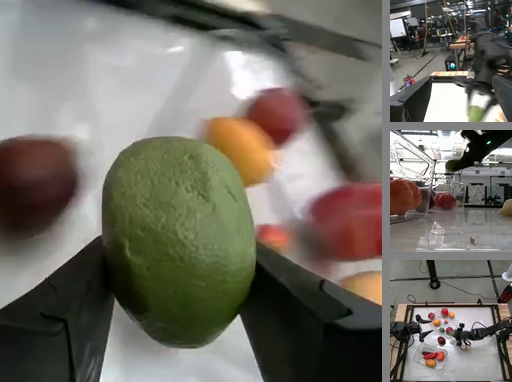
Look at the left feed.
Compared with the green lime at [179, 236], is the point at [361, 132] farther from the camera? Yes
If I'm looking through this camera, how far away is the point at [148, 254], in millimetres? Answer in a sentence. Looking through the camera, the point at [148, 254] is about 77 millimetres away.
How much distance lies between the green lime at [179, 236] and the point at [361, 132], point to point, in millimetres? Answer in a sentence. In the real scene, the green lime at [179, 236] and the point at [361, 132] are separated by 2850 millimetres, point to point.
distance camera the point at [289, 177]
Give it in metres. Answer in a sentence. The depth of the point at [289, 177] is 0.415 metres.
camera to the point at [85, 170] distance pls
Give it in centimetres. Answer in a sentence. The point at [85, 170] lies at roughly 28.3 centimetres from the camera.
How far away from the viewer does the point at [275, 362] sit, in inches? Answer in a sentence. The point at [275, 362] has a depth from the camera of 3.2 inches.
